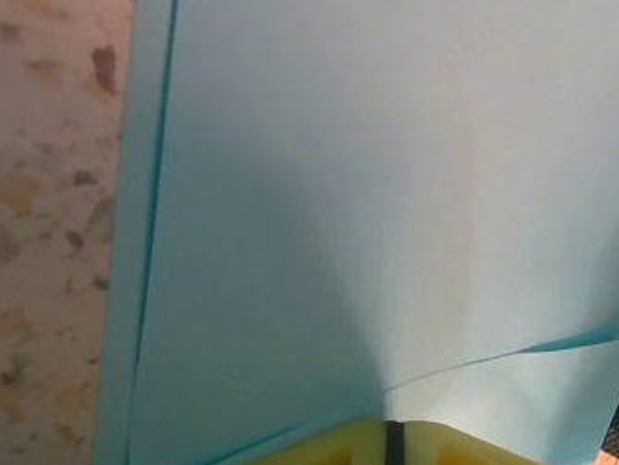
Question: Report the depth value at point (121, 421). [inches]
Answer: 2.7

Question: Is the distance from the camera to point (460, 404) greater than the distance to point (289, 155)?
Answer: yep

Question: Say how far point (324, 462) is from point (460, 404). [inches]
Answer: 1.3

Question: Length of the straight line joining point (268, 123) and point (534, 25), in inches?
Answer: 1.5

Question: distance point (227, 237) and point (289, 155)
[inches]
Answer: 0.4

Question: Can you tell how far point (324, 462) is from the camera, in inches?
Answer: 3.1

